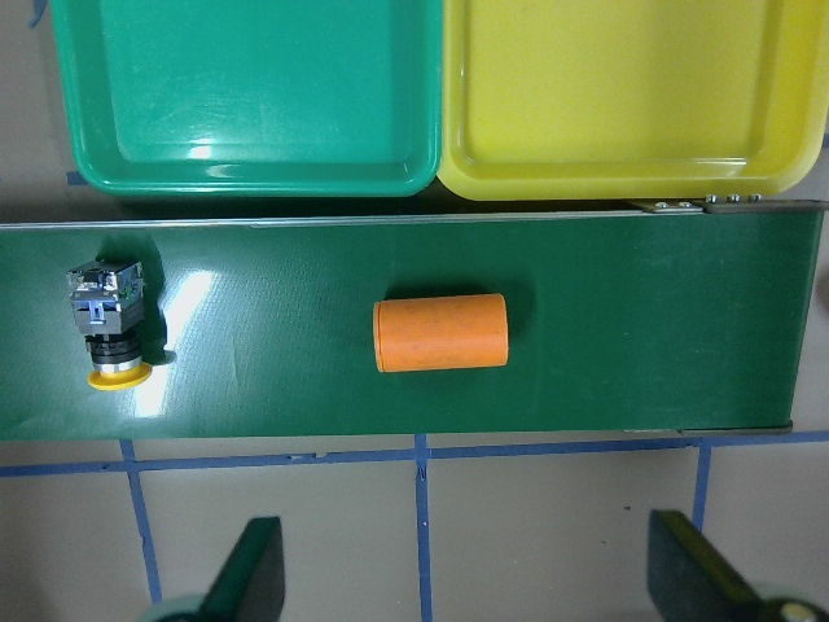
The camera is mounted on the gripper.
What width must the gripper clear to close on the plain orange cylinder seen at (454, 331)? Something like 4.4 cm.
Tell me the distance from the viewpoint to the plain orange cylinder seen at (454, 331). The depth is 36.8 cm.
